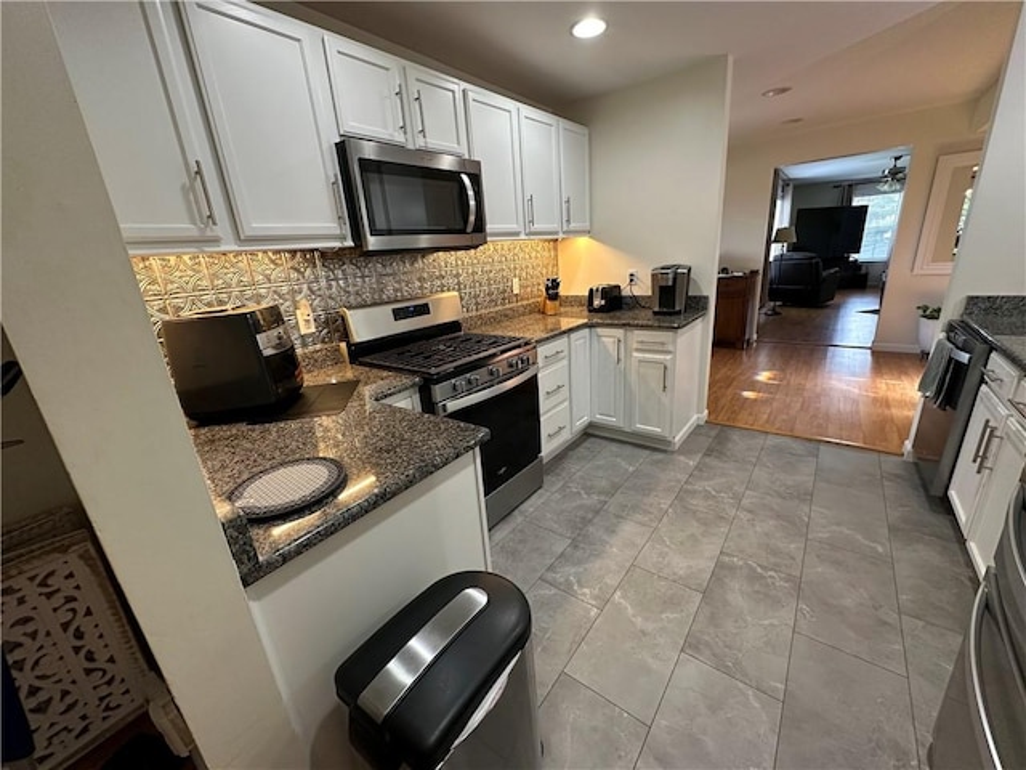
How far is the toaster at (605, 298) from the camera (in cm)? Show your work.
Edge pixels: (587, 298), (622, 298)
Physical size ≈ 26.2 cm
Size in pixels = 622 − 587 = 35 px
Focal length ≈ 420 px
Distance from the camera = focal length × physical size / size in pixels = 420 × 26.2 / 35 = 314.4 cm
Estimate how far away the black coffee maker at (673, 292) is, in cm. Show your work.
Edge pixels: (671, 264), (671, 315)
Physical size ≈ 33.5 cm
Size in pixels = 315 − 264 = 51 px
Distance from the camera = focal length × physical size / size in pixels = 420 × 33.5 / 51 = 275.9 cm
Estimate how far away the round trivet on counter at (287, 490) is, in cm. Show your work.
Edge pixels: (234, 508), (345, 469)
Physical size ≈ 24.5 cm
Size in pixels = √((345 − 234)² + (508 − 469)²) = 118 px
Distance from the camera = focal length × physical size / size in pixels = 420 × 24.5 / 118 = 87.2 cm
